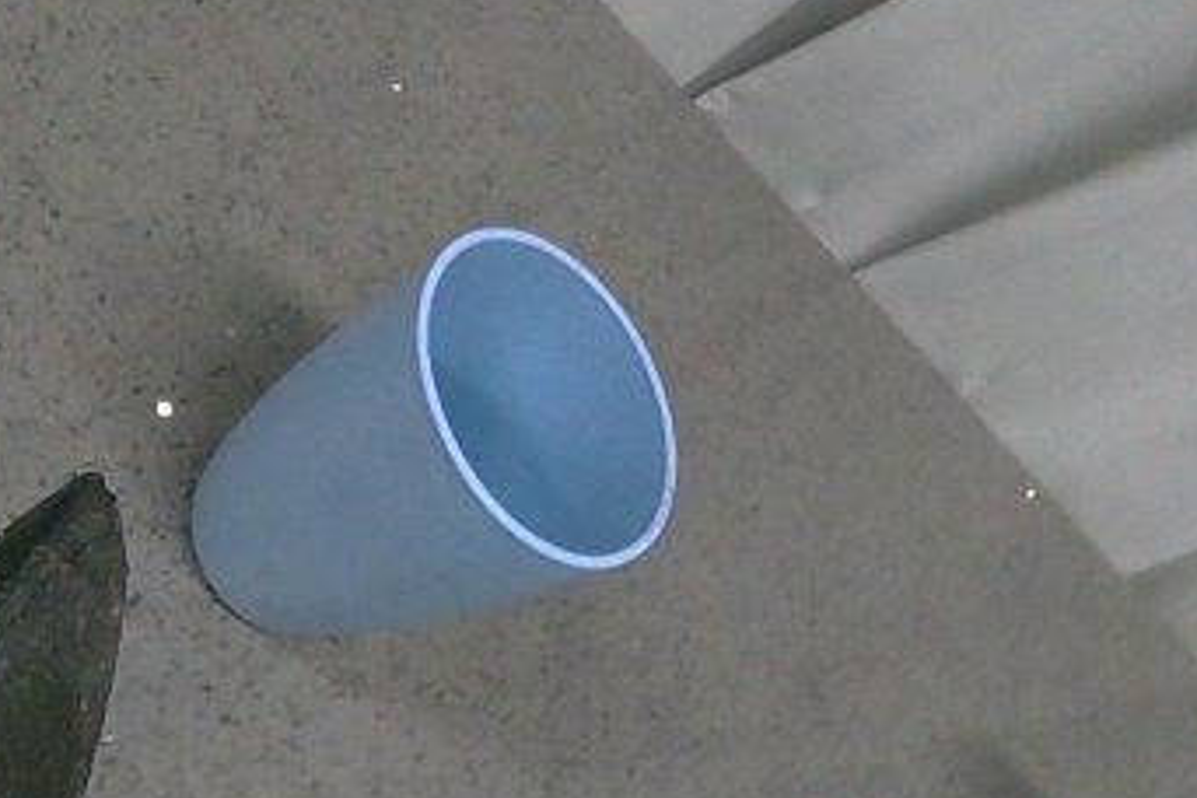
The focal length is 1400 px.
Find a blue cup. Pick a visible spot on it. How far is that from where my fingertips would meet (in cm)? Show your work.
Where the fingertips would meet: pixel (706, 535), depth: about 10.2 cm
Blue cup: pixel (344, 505), depth: about 29.3 cm
Ahead = object depth - fingertip depth = 29.3 - 10.2 = 19.1 cm
Right of the fingertips: about -5.6 cm
Down from the fingertips: about 2.9 cm
Total distance = sqrt(ahead^2 + right^2 + down^2) = sqrt(19.1^2 + (-5.6)^2 + 2.9^2) = 20.1 cm
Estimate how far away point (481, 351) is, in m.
0.342
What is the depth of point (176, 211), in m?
0.385
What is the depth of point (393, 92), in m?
0.480
